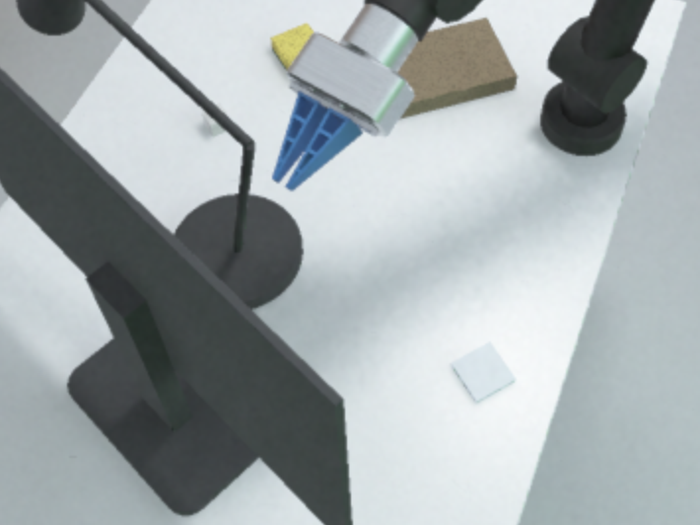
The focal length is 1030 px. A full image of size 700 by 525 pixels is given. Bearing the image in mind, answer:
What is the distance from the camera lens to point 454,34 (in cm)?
138.1

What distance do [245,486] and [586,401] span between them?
1.169 meters

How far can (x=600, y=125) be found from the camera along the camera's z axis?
4.242 ft

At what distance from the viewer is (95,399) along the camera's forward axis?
1.154 meters

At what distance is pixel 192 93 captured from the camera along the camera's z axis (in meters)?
0.993

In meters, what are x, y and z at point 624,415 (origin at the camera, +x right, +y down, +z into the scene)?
(0.555, 0.308, 2.103)

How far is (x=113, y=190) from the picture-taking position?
742 millimetres

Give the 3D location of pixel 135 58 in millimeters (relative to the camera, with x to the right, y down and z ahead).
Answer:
(-295, -280, 1410)

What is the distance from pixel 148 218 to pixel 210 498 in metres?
0.459

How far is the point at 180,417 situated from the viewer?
1119 mm

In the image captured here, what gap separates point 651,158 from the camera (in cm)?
241.4

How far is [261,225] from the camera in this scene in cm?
125.0

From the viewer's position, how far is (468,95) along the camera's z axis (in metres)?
1.348

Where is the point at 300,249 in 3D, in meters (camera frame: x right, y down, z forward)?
(-0.058, -0.016, 1.236)
